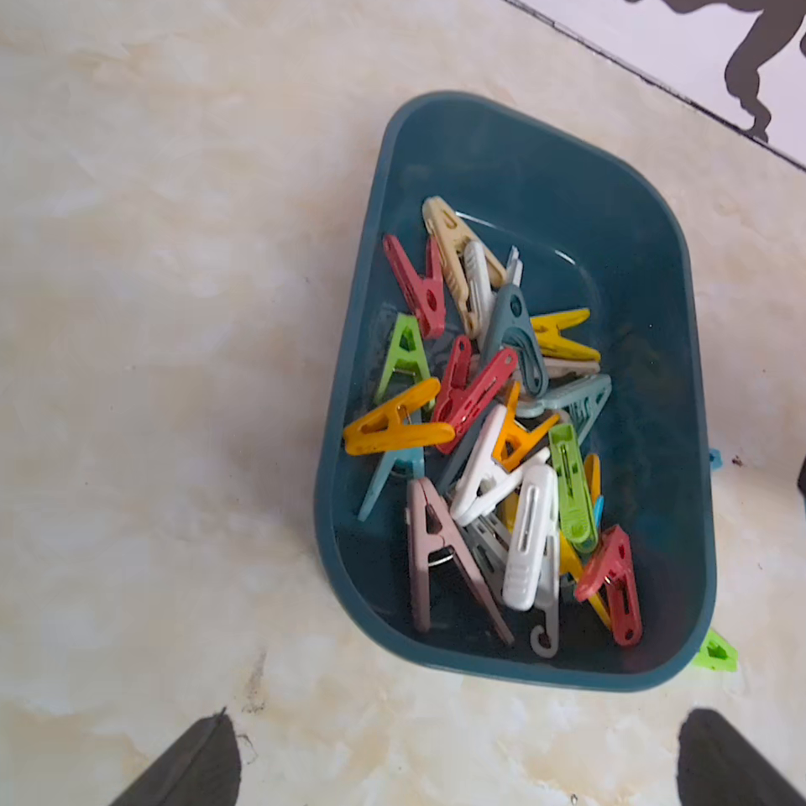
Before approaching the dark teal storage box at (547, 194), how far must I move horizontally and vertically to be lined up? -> Right 56 mm; up 58 mm.
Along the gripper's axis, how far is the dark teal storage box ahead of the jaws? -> 275 mm.
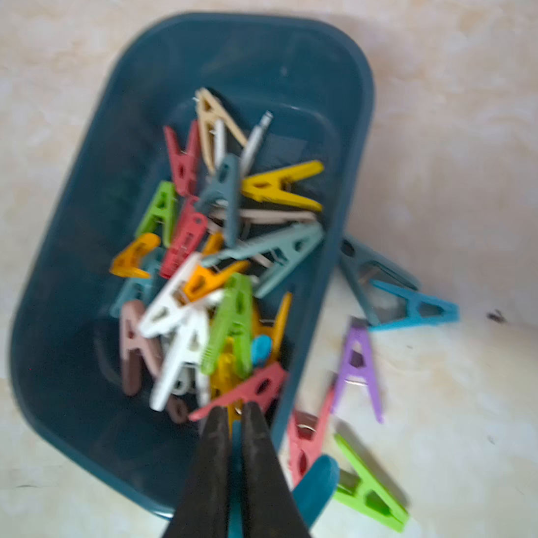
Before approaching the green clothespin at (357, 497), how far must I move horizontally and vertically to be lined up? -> Right 63 mm; down 108 mm.
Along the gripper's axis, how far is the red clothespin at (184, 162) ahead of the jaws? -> 181 mm.
